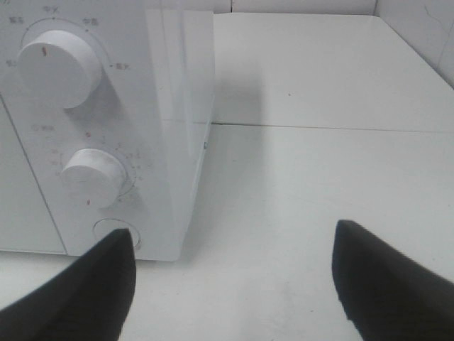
the round button located at x=59, y=67 camera distance: 17.3 cm.
finger alignment to the round button located at x=59, y=67: Left 8.0 cm, up 5.1 cm.
